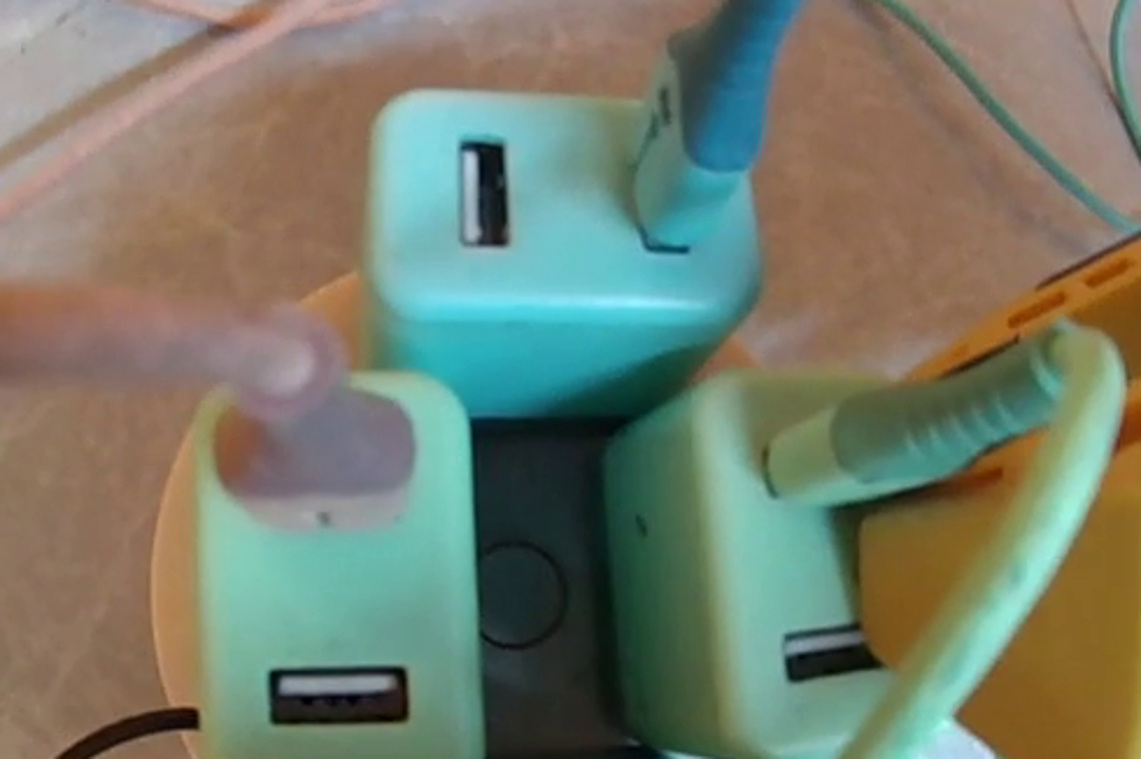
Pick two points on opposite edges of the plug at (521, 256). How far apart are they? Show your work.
Real span ≈ 3.9 cm
Edge pixels: (364, 252), (760, 263)
Apparent span = √((760 - 364)² + (263 - 252)²) = 396 px
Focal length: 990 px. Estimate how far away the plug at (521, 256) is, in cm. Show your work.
Distance from the camera = focal length × real span / apparent span = 990 × 3.9 / 396 = 9.8 cm
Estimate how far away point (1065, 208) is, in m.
0.205
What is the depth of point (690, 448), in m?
0.094
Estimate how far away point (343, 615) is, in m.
0.084
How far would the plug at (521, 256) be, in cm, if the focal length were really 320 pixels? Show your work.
Distance from the camera = focal length × real span / apparent span = 320 × 3.9 / 396 = 3.2 cm
